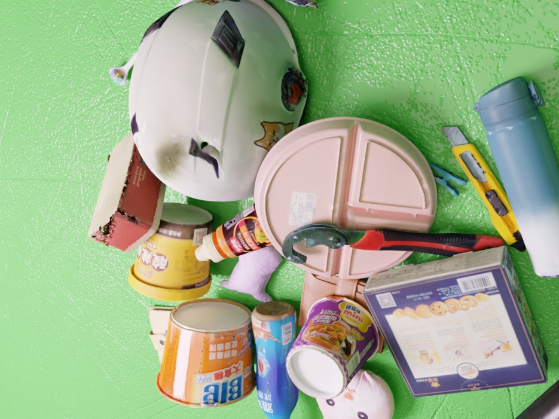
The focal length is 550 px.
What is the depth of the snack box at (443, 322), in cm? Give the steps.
Opposite edges: (387, 342), (531, 312)
Actual size ≈ 18.5 cm
Size in the image = √((531 − 387)² + (342 − 312)²) = 147 px
Distance from the camera = focal length × actual size ÷ size in the image = 550 × 18.5 ÷ 147 = 69.2 cm
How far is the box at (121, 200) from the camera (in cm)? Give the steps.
Opposite edges: (131, 133), (100, 242)
Actual size ≈ 15.7 cm
Size in the image = √((131 − 100)² + (242 − 133)²) = 113 px
Distance from the camera = focal length × actual size ÷ size in the image = 550 × 15.7 ÷ 113 = 76.4 cm
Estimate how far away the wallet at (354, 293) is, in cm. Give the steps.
Opposite edges: (298, 323), (382, 335)
Actual size ≈ 12.0 cm
Size in the image = √((382 − 298)² + (335 − 323)²) = 85 px
Distance from the camera = focal length × actual size ÷ size in the image = 550 × 12.0 ÷ 85 = 77.6 cm
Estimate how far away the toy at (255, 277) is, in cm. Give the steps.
Opposite edges: (271, 245), (252, 296)
Actual size ≈ 7.9 cm
Size in the image = √((271 − 252)² + (296 − 245)²) = 54 px
Distance from the camera = focal length × actual size ÷ size in the image = 550 × 7.9 ÷ 54 = 80.5 cm
